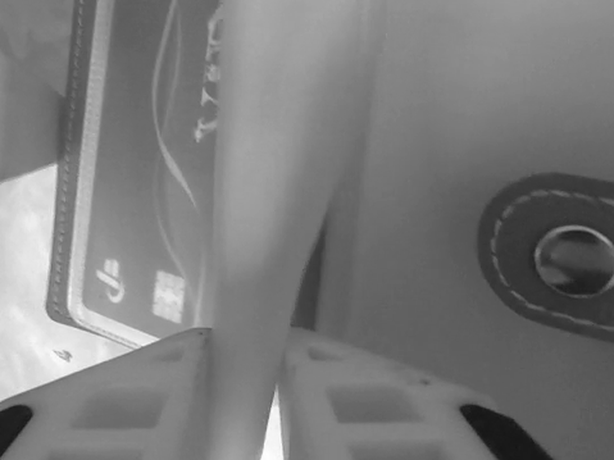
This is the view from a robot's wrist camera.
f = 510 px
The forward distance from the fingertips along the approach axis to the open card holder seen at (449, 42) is one inch.
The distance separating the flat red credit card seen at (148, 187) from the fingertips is two inches.
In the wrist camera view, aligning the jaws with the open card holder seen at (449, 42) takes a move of one inch right and two inches up.
